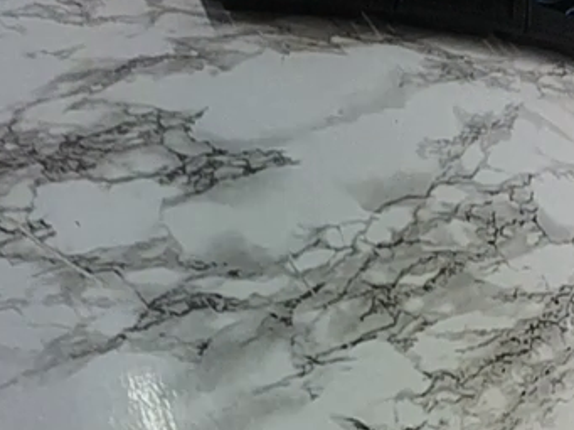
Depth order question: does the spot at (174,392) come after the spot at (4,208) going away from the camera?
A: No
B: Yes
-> A: No
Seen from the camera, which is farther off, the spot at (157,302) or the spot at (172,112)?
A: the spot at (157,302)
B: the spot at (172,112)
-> B: the spot at (172,112)
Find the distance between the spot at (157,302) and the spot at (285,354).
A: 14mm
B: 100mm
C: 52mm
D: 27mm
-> C: 52mm
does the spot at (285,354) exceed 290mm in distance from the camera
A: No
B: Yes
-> A: No
